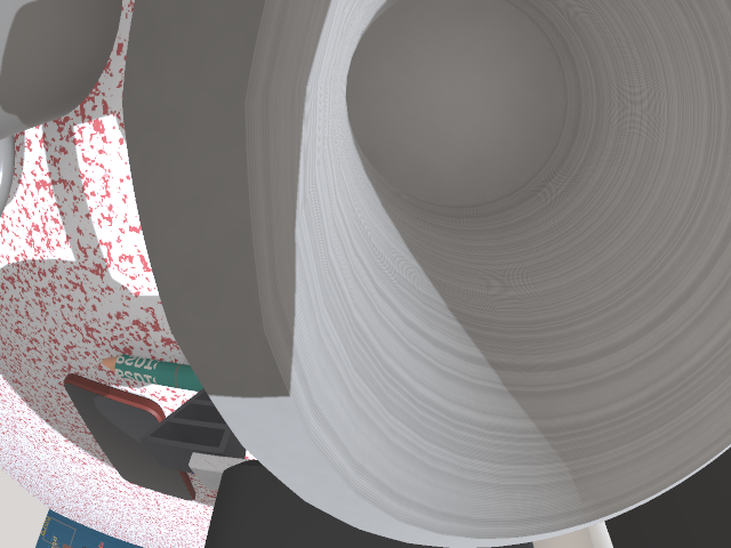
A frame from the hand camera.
| depth order the mug located at (484, 266) vs the marker located at (153, 371) - farther | marker |
| the phone located at (122, 433)/the spot at pixel (47, 262) farther from lens | phone located at (122, 433) |
| lens-to-spot at pixel (106, 13) distance (inches) | 2.5 |
